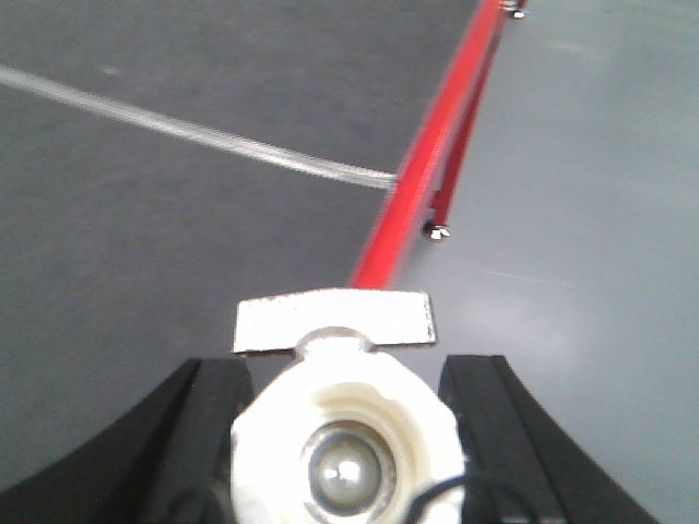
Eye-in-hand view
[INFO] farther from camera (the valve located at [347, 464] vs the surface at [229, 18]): The surface at [229, 18].
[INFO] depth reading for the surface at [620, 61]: 211.7 centimetres.
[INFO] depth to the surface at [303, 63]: 76.1 centimetres.
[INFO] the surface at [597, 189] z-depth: 176.3 centimetres.
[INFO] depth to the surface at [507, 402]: 9.5 centimetres.
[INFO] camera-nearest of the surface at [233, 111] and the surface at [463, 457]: The surface at [463, 457].
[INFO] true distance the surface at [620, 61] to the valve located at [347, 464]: 240.6 centimetres.
